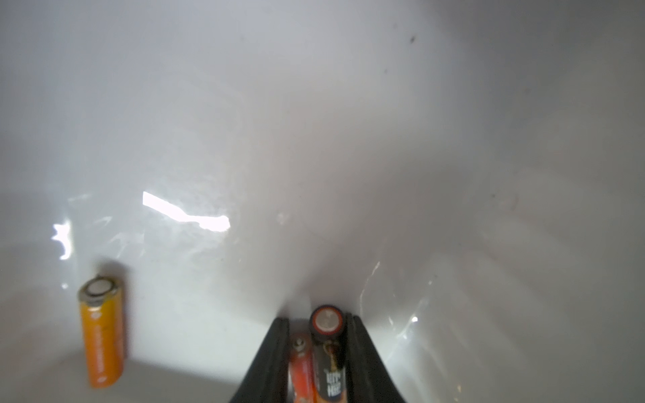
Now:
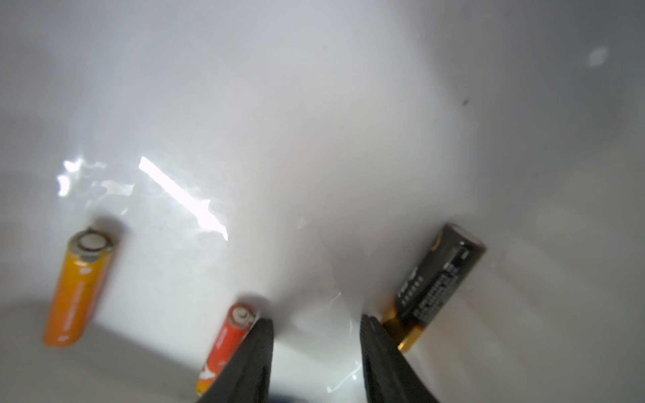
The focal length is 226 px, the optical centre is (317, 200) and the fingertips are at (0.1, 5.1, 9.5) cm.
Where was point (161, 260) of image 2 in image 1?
[167, 288]
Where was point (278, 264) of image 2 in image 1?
[278, 263]
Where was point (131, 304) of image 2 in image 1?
[157, 336]
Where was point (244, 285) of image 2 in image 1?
[253, 292]
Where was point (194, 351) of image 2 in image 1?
[229, 365]
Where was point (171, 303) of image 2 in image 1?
[191, 326]
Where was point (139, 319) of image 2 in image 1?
[170, 348]
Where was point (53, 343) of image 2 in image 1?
[97, 384]
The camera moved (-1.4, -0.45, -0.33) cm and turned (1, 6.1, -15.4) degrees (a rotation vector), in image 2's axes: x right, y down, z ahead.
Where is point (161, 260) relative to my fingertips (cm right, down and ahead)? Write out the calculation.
Match in image 1: (167, 288)
Lens distortion: small
Without the rotation = (167, 288) rotated by (-1, -6.1, 15.4) degrees = (108, 250)
Shift in x = 108 - 161 = -53 px
Pixels from centre = 108 - 317 = -209 px
Depth = (focal length × move right - pixels from centre × move ahead) / shift = (226 × (-1.4) - (-209) × (-0.33)) / (-53) = (-316.4 - 68.97) / (-53) = -385.37 / (-53) = 7.3 cm
Right of the camera = (x - centre x) × depth / focal length = (161 - 317) × 7.3 / 226 = -5.0 cm
Down from the camera = (y - centre y) × depth / focal length = (260 - 200) × 7.3 / 226 = 1.9 cm
From the fingertips = (right, down, depth) - fingertips = (-5.0, 1.9, 7.3) - (0.1, 5.1, 9.5) = (-5.1, -3.2, -2.2) cm
Is that point where the fingertips would close? no
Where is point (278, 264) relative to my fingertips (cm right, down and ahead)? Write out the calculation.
Match in image 1: (278, 263)
Lens distortion: small
Without the rotation = (278, 263) rotated by (-1, -6.1, 15.4) degrees = (236, 253)
Shift in x = 236 - 278 = -42 px
Pixels from centre = 236 - 317 = -81 px
Depth = (focal length × move right - pixels from centre × move ahead) / shift = (226 × (-1.4) - (-81) × (-0.33)) / (-42) = (-316.4 - 26.73) / (-42) = -343.13 / (-42) = 8.2 cm
Right of the camera = (x - centre x) × depth / focal length = (278 - 317) × 8.2 / 226 = -1.4 cm
Down from the camera = (y - centre y) × depth / focal length = (264 - 200) × 8.2 / 226 = 2.3 cm
From the fingertips = (right, down, depth) - fingertips = (-1.4, 2.3, 8.2) - (0.1, 5.1, 9.5) = (-1.5, -2.8, -1.3) cm
Is that point where the fingertips would close? no
